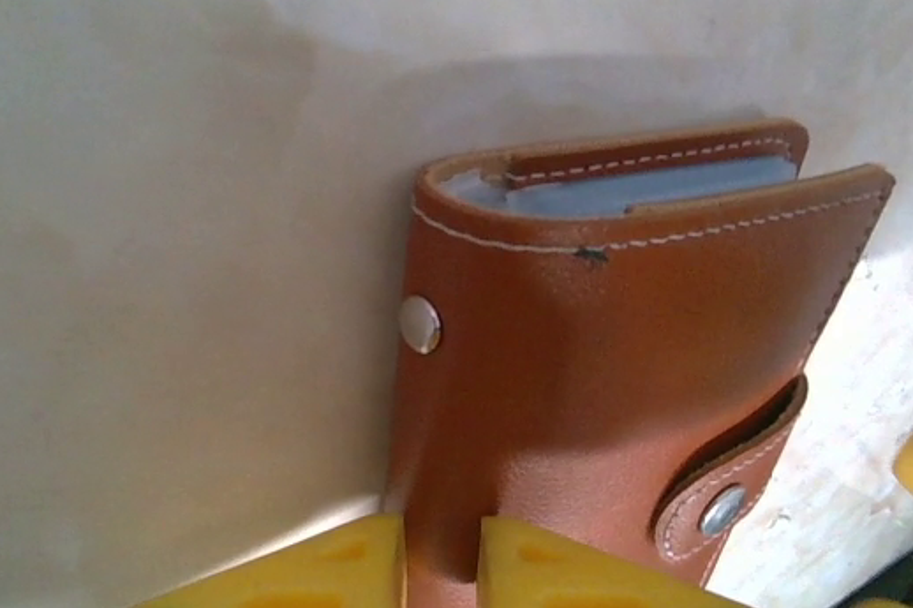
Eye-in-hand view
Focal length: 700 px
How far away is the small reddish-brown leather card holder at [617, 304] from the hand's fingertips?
1.7 in from the fingertips.
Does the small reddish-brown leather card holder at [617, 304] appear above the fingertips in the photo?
Yes.
